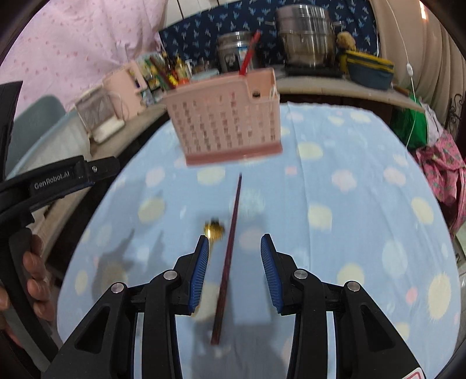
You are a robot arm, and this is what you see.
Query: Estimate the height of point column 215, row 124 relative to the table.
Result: Approximately 71mm.
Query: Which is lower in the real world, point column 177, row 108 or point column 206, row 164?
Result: Point column 206, row 164.
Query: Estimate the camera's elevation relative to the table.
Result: Approximately 190mm.
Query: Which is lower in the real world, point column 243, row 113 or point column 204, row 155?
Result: Point column 204, row 155.
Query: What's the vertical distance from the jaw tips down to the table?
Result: Approximately 72mm.
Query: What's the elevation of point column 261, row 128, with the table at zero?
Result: Approximately 51mm.
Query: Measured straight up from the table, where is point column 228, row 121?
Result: Approximately 75mm.
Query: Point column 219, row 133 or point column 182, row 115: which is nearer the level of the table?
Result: Point column 219, row 133.
